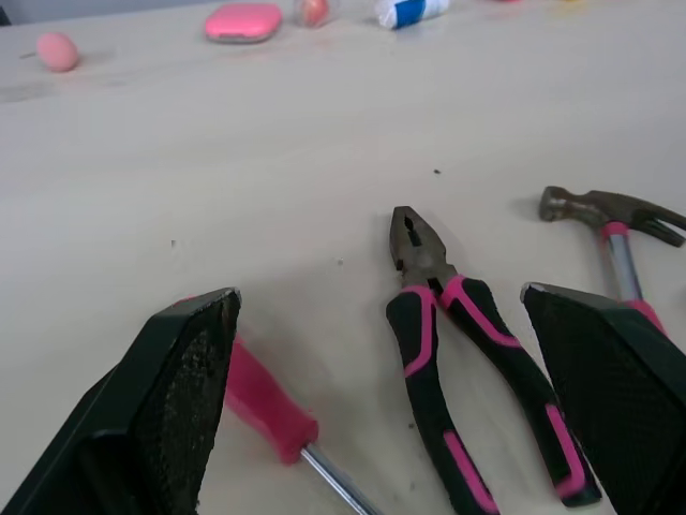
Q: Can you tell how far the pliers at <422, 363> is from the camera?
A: 14.8 cm.
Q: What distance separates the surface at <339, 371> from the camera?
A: 17.2 cm.
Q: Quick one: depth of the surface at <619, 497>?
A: 7.0 cm.
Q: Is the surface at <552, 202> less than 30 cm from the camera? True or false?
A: True.
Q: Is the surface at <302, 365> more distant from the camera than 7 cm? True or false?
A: True.
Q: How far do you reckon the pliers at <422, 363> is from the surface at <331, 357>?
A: 4.3 cm.
